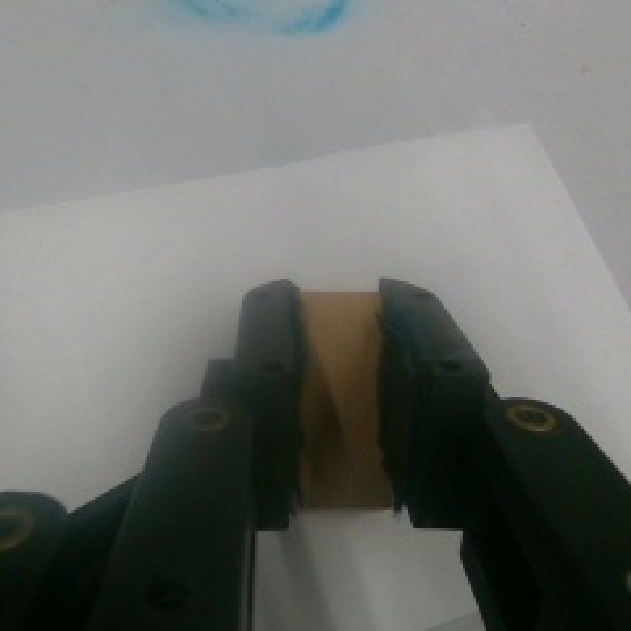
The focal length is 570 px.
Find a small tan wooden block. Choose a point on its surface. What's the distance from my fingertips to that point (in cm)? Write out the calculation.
Where the fingertips would meet: pixel (333, 359), depth ≈ 11.2 cm
Small tan wooden block: pixel (340, 400), depth ≈ 9.4 cm
Forward = object depth − fingertip depth = 9.4 − 11.2 = -1.8 cm
Right of the fingertips ≈ 0.0 cm
Down from the fingertips ≈ 0.6 cm
Straight-line distance = √(forward² + right² + down²) = √((-1.8)² + 0.0² + 0.6²) = 1.9 cm
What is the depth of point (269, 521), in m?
0.081
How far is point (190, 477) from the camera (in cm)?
6.4
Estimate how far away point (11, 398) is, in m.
0.107
